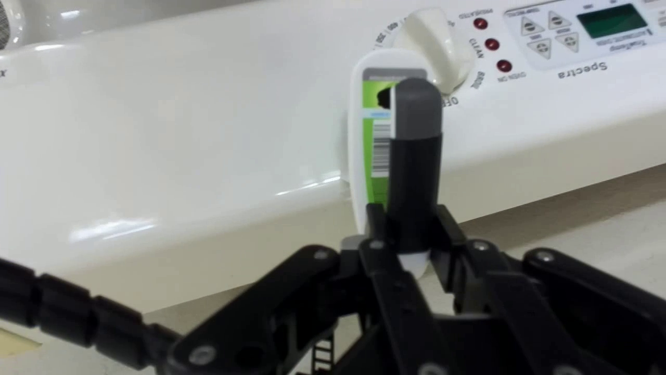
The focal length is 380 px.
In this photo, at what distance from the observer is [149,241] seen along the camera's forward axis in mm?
195

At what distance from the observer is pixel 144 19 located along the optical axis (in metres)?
0.335

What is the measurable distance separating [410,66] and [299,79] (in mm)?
81

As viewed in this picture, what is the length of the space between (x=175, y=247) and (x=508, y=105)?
20.5cm

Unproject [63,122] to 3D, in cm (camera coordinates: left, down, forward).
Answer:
(15.2, -3.7, 21.3)

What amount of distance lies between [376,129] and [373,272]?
0.266 ft

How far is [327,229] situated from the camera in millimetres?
227

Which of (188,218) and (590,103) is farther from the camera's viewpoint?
(590,103)

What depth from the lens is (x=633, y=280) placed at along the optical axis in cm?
36.8

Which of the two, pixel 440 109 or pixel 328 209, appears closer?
pixel 440 109

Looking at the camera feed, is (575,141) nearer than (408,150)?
No

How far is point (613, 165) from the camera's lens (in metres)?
0.268

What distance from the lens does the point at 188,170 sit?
0.206m

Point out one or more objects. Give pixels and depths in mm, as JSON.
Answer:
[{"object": "oven knob", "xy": [443, 47], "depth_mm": 211}, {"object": "black handle", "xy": [414, 177], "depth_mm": 140}]

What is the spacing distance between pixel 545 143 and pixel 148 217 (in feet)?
0.742

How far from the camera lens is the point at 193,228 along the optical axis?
0.650 feet

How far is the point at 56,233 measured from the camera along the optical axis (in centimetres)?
19.0

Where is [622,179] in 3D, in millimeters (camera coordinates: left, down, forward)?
(-318, -10, 424)
